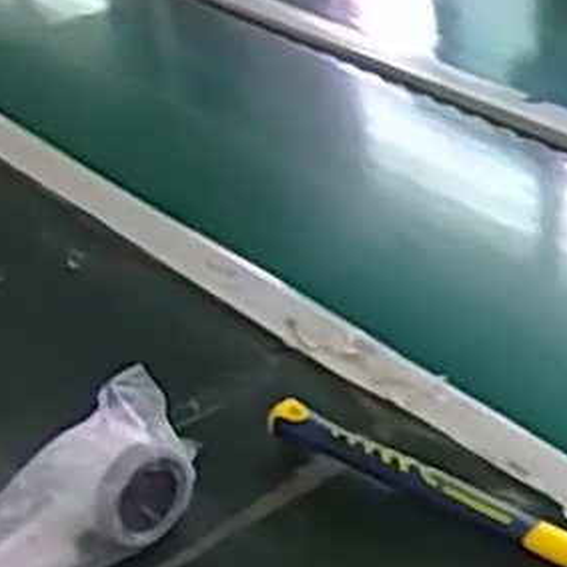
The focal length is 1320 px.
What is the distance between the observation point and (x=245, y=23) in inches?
55.98

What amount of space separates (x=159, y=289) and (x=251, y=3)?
57.3cm

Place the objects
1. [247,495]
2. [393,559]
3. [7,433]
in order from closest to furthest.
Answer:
[393,559]
[247,495]
[7,433]

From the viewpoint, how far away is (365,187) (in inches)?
57.88

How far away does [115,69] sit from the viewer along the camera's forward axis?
1.55m

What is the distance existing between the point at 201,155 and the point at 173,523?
88.5cm

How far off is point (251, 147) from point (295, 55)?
0.18 metres

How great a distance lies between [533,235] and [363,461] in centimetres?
121.4

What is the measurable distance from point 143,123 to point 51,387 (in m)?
0.75

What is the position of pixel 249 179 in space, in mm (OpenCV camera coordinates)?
(-38, -119, 1542)

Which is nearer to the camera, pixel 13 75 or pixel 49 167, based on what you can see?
pixel 49 167

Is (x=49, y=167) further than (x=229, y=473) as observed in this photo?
Yes

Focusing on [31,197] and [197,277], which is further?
[31,197]

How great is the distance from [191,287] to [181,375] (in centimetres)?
10.9

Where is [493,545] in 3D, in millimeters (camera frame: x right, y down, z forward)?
(108, 134, 663)

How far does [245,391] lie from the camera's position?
0.81 m

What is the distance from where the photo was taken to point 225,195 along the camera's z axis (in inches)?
62.65

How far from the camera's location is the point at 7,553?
0.65 meters

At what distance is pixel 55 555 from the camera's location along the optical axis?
26.47 inches

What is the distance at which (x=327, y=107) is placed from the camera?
1400mm

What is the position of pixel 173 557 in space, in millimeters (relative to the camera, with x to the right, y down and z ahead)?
(-60, 148, 704)

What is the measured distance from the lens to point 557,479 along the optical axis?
0.72 metres

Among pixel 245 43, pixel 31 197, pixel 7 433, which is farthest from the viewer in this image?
pixel 245 43
